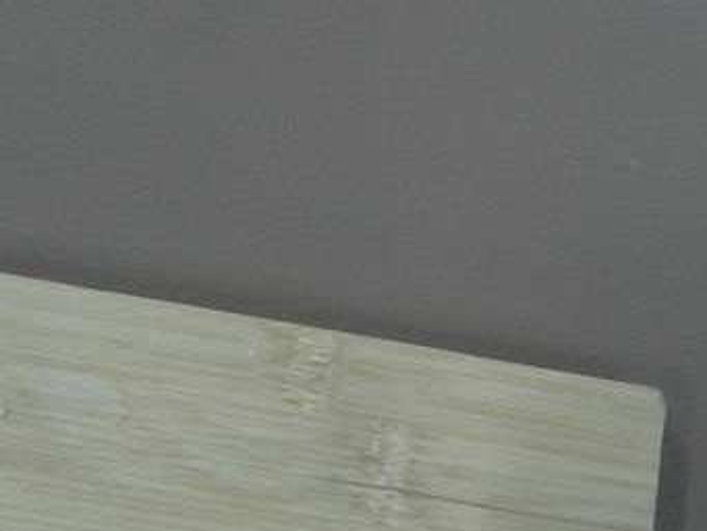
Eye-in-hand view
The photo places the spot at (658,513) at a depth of 234 mm.
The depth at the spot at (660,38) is 259 mm.
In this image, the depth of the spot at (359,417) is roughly 224 mm.
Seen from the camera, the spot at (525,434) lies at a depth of 224 mm.
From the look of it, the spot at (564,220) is 249 mm from the camera.
